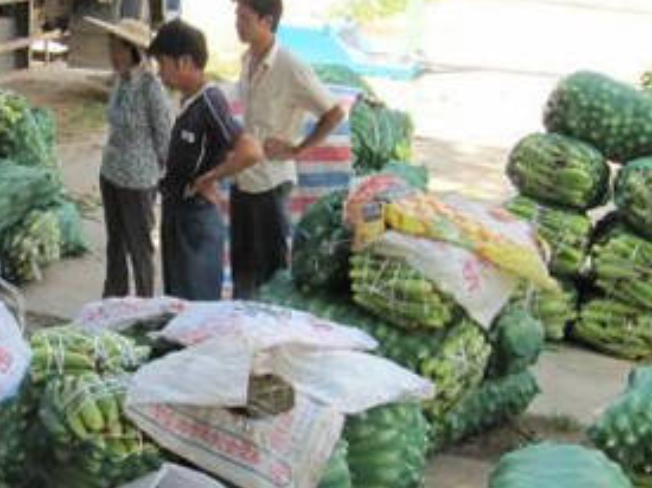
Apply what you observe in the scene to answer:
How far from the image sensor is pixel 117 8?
14383 mm

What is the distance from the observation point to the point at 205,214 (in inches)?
254

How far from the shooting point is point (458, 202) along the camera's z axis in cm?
602

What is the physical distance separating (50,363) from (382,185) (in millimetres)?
1904

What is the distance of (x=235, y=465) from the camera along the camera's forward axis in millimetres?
4006

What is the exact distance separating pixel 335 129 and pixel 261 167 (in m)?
0.52

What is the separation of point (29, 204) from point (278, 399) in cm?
411

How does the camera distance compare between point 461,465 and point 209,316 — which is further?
point 461,465

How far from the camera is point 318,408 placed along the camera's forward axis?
415cm

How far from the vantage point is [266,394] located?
4.12 metres

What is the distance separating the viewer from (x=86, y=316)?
16.2 ft

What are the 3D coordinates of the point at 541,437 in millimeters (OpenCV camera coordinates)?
(933, 837, 6611)

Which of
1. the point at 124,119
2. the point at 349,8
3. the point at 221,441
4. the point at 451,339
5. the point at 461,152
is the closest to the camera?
the point at 221,441

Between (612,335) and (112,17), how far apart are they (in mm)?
7852

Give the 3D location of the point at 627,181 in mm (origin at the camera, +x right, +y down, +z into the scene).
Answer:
(1447, -301, 7404)

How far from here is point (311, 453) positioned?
13.1ft

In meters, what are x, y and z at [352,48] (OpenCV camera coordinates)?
(0.30, -2.28, 17.84)

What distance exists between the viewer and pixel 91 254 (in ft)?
29.1

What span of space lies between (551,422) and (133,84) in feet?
7.83

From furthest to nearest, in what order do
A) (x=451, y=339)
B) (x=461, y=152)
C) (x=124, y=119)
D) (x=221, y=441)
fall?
(x=461, y=152) > (x=124, y=119) > (x=451, y=339) > (x=221, y=441)

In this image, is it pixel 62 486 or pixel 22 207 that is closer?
pixel 62 486

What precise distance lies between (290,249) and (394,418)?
2176 mm

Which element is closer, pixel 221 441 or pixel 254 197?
pixel 221 441
